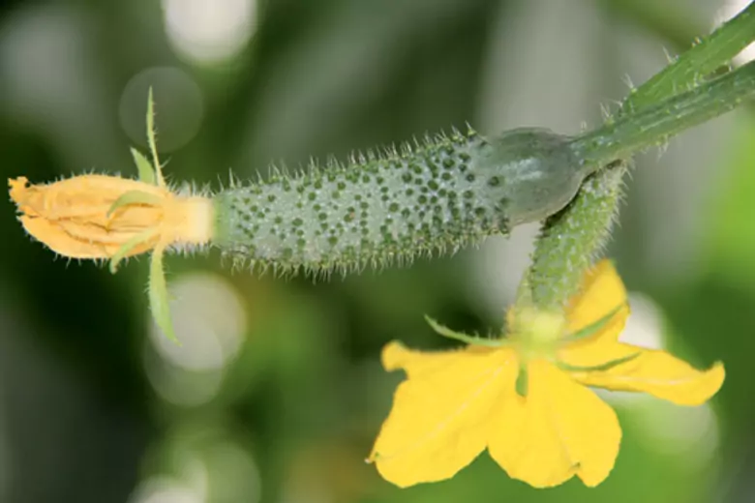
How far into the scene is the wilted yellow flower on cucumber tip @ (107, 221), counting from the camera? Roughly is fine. Around 6 inches
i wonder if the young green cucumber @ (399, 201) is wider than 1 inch No
